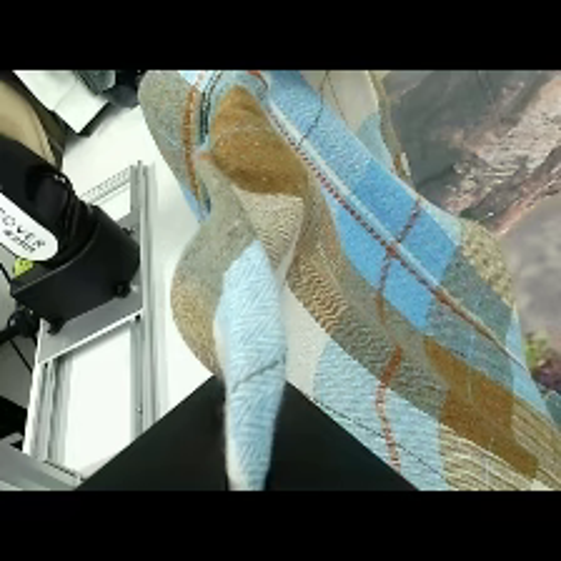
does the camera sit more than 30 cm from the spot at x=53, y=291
Yes
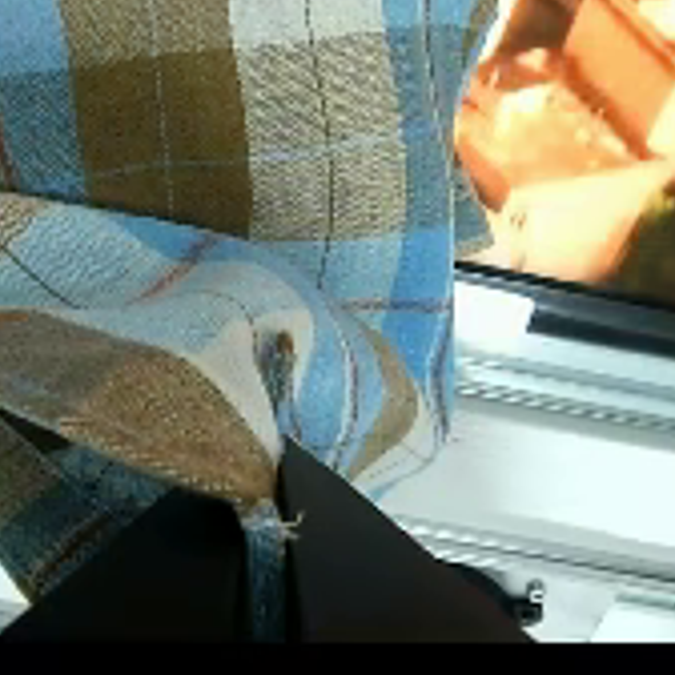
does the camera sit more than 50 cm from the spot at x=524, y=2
No
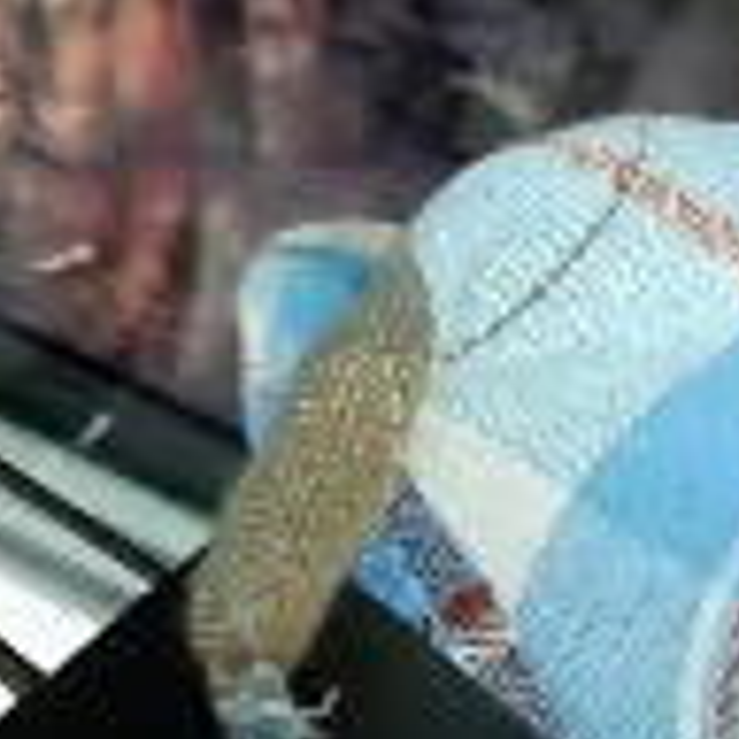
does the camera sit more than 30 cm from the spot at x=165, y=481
Yes
